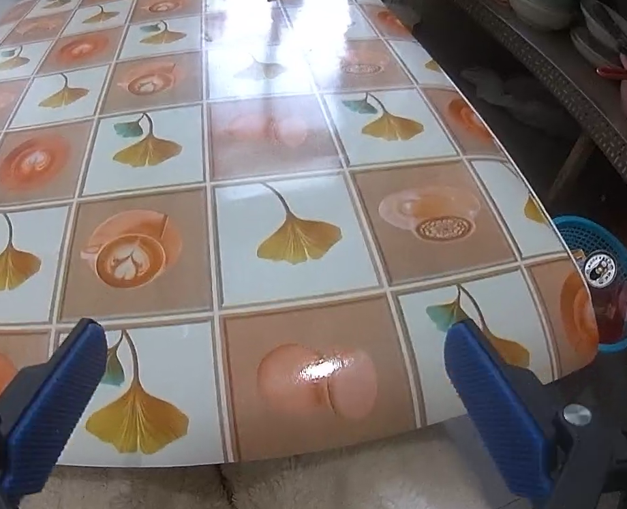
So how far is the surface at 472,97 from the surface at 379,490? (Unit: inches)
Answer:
Roughly 47.4 in
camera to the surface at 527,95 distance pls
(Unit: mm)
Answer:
Roughly 1086 mm
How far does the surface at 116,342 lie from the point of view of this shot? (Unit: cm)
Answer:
Roughly 20.6 cm
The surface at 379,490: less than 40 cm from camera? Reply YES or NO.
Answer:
YES
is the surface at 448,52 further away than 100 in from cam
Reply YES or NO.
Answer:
NO
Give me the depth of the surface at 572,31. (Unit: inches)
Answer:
Roughly 27.5 in
